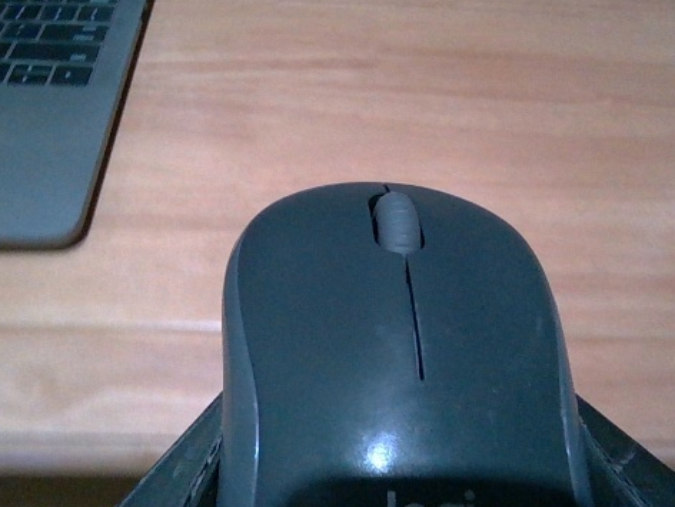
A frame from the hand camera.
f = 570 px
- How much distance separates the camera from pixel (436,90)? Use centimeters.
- 30.9 cm
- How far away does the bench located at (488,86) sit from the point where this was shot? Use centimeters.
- 31.3 cm
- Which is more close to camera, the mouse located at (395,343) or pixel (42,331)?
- the mouse located at (395,343)
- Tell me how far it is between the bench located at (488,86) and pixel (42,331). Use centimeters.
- 24.8 cm
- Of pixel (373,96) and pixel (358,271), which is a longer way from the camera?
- pixel (373,96)
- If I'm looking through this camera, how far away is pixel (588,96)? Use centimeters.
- 31.4 cm
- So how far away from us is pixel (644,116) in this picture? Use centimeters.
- 30.6 cm
